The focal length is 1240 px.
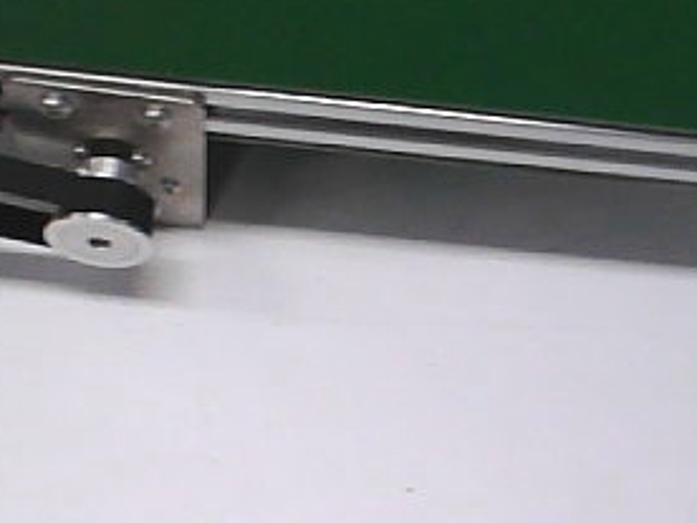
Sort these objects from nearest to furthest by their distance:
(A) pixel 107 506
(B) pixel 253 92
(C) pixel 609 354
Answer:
1. (B) pixel 253 92
2. (A) pixel 107 506
3. (C) pixel 609 354

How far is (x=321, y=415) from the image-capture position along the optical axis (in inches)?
13.67

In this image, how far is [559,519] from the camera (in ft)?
1.113

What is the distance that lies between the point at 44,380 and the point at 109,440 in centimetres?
2.5

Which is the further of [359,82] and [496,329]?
[496,329]

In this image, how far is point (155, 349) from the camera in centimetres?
35.2

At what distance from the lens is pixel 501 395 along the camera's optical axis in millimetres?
354

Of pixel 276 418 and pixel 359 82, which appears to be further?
pixel 276 418

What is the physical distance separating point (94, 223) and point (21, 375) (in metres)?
0.055

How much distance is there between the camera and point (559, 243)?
378 millimetres

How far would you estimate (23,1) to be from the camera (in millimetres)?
315

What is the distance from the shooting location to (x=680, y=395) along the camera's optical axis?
14.12 inches

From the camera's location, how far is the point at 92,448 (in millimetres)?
338

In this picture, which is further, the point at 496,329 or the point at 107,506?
the point at 496,329

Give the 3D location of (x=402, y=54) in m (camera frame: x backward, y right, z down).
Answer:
(-0.317, 0.014, -0.053)

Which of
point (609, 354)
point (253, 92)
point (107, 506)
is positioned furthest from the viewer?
point (609, 354)

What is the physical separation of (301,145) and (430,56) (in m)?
0.042

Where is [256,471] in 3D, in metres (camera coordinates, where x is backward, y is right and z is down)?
(-0.338, -0.025, 0.057)

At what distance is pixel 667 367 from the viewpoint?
0.362 meters

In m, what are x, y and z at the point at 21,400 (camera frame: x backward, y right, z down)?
(-0.342, -0.089, 0.038)

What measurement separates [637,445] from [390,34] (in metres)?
0.136

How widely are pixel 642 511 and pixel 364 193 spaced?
0.410ft

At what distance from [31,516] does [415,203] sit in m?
0.143
